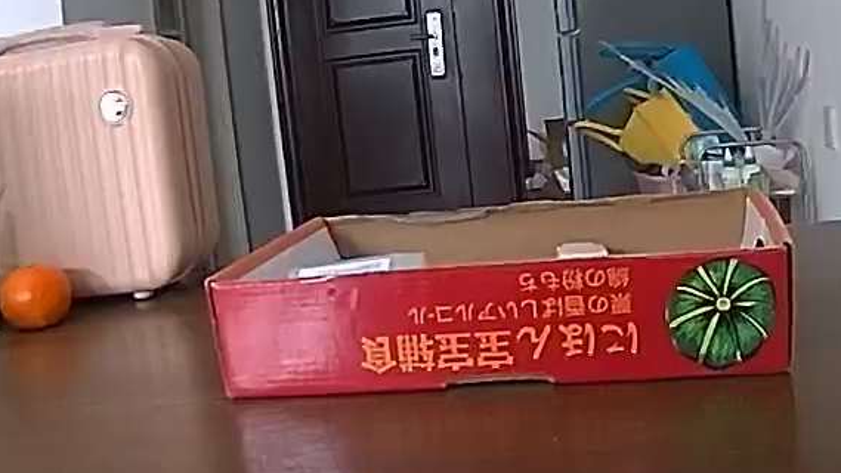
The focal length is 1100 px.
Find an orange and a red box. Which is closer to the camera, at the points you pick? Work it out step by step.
Orange: pixel (36, 297), depth ≈ 85.9 cm
Red box: pixel (685, 297), depth ≈ 57.0 cm
Depths: 57.0 < 85.9
Answer: red box
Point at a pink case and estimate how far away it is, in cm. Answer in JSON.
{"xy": [86, 118], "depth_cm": 89.7}
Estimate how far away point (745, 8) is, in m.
3.074
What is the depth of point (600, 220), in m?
0.788
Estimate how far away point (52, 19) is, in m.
2.920
